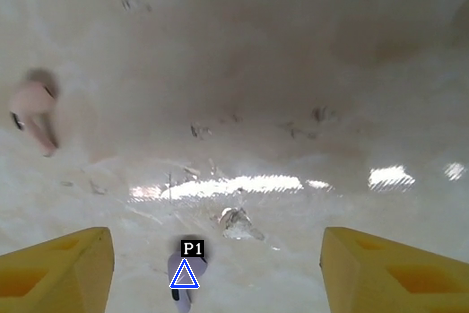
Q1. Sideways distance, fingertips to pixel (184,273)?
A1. Left 13 mm

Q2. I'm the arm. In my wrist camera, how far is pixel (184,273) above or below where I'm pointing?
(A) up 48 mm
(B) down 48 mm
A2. (B) down 48 mm

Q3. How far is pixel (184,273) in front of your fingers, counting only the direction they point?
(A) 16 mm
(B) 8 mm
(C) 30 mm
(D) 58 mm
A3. (C) 30 mm

